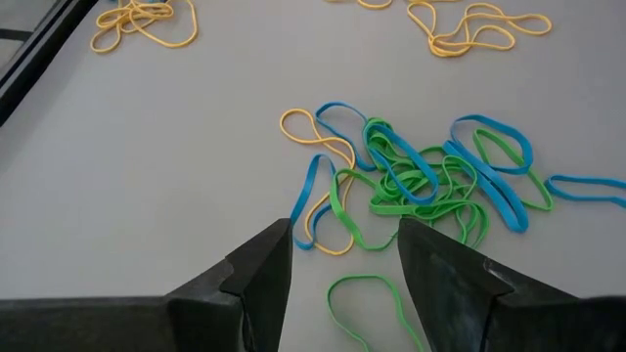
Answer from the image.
> Which sits in front relative to the camera, the surface at (423, 234) or the surface at (161, 91)? Reply in plain English.
For the surface at (423, 234) versus the surface at (161, 91), closer to the camera is the surface at (423, 234).
> What's the z-distance of the surface at (343, 88) from the camera? In m, please. Roughly is fine. Reply in plain English.
Seen from the camera, the surface at (343, 88) lies at a depth of 0.29 meters.
> What's the range from the camera to the surface at (522, 151)? In m, please. Roughly is fine. Reply in plain English.
The surface at (522, 151) sits 0.25 meters from the camera.
> Estimate the camera's range to the surface at (44, 174). In m, please. Roughly is fine. Reply in plain English.
In this image, the depth of the surface at (44, 174) is roughly 0.26 meters.
